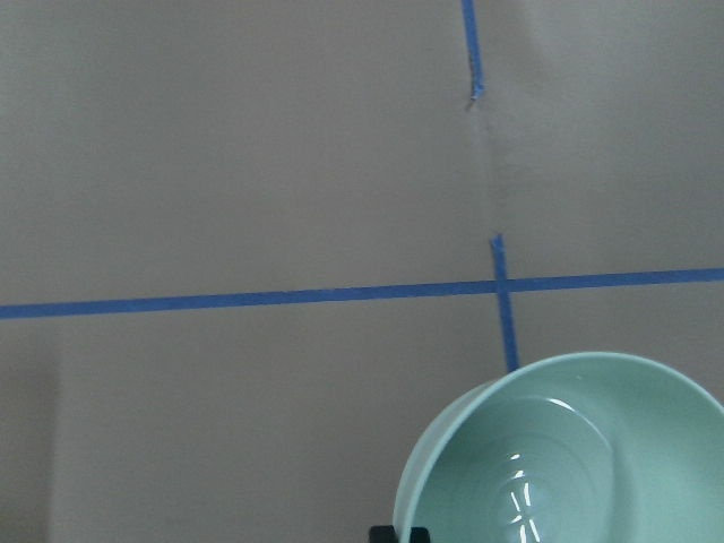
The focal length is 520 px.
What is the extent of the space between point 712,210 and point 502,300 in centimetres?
19.0

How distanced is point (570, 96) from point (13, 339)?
0.480m

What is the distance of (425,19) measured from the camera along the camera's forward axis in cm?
44.6

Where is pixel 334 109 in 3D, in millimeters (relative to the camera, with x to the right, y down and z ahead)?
(-23, -135, 430)

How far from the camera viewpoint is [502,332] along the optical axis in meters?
0.403

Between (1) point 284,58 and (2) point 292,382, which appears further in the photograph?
(1) point 284,58

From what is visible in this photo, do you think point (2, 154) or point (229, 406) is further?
point (2, 154)

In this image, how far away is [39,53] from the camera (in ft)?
1.413

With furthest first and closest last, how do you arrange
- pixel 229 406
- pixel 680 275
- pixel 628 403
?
1. pixel 680 275
2. pixel 229 406
3. pixel 628 403

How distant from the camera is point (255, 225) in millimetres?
412

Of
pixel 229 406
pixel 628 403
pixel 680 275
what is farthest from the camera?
pixel 680 275

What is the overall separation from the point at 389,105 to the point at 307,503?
0.315 meters

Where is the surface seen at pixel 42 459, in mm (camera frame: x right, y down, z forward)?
(-231, 135, 378)

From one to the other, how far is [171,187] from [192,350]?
0.130 meters

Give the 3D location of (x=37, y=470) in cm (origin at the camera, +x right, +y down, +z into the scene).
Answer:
(-23.4, 14.2, 37.7)

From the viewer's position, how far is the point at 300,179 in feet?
1.375

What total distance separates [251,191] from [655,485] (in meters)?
0.328

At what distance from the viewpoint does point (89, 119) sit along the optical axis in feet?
1.385

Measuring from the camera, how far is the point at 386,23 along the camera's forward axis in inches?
17.49

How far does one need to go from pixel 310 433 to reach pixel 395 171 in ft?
0.701

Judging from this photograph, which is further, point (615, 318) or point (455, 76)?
point (455, 76)

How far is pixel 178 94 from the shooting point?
42.8 cm

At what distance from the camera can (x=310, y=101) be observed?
1.412 feet
